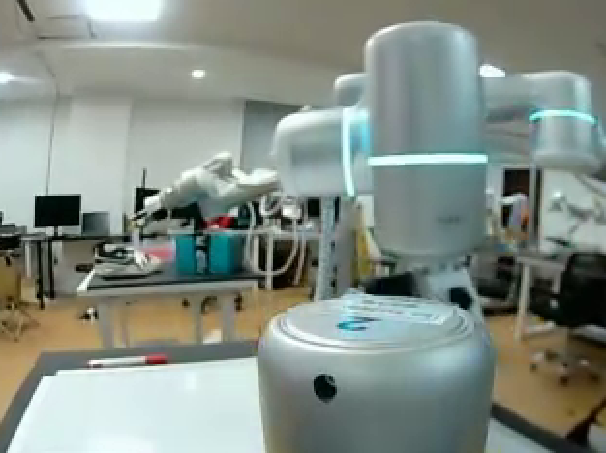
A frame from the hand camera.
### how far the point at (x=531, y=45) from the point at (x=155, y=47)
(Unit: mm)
Around 3408mm

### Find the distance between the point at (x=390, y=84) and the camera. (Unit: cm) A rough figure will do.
Around 30cm

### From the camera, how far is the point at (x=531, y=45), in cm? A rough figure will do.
Around 293cm

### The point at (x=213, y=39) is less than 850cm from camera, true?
Yes

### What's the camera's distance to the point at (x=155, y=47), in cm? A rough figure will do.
Around 355cm

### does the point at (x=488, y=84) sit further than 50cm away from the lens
Yes

